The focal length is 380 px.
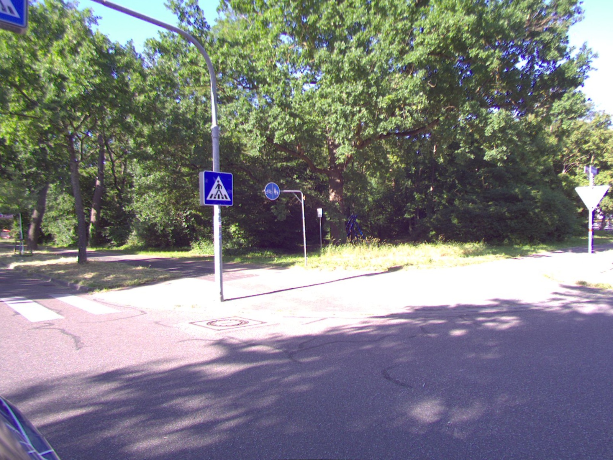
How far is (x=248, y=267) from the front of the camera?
1572 cm

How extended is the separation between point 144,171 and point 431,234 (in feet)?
64.0

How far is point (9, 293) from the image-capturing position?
1085 centimetres

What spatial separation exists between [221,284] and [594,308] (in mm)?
9220

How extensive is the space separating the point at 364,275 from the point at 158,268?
9173 millimetres

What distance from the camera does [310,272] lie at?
44.3 feet

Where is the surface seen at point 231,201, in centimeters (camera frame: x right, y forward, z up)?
(-174, 900, 65)

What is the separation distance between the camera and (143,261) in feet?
66.2

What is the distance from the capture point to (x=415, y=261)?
15714 mm

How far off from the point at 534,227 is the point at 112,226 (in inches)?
1447

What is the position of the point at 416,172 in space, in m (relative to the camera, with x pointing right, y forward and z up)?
(11.69, 40.07, 5.93)

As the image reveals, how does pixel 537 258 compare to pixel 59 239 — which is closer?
pixel 537 258

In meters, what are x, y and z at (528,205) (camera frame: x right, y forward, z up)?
(15.45, 26.13, 1.65)

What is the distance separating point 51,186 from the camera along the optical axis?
37.8 meters

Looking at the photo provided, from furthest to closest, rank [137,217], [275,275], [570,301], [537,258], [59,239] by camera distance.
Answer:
1. [59,239]
2. [137,217]
3. [537,258]
4. [275,275]
5. [570,301]

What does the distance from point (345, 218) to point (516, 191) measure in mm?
13648

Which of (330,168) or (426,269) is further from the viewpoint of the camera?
(330,168)

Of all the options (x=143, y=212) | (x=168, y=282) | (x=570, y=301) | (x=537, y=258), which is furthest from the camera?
(x=143, y=212)

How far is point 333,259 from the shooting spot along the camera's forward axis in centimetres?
1754

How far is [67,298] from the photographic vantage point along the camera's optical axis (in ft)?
32.3

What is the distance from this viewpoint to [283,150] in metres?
20.1

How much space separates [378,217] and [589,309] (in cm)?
3535

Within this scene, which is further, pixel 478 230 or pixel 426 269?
pixel 478 230
